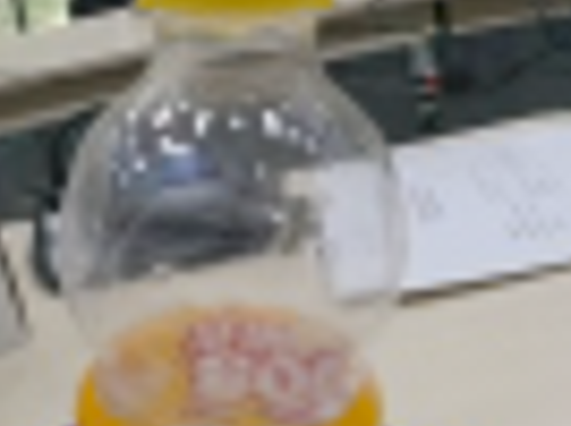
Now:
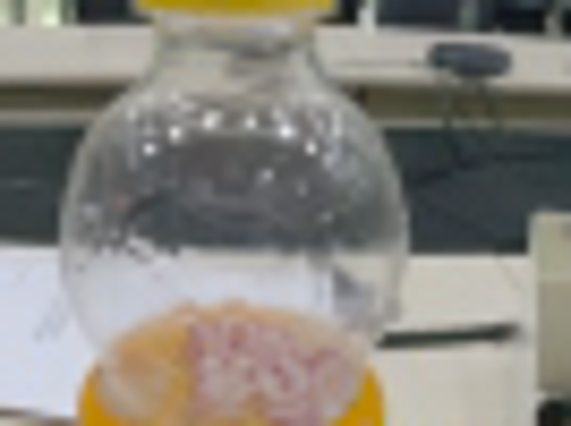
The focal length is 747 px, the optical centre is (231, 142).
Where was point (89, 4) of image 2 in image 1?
[87, 1]
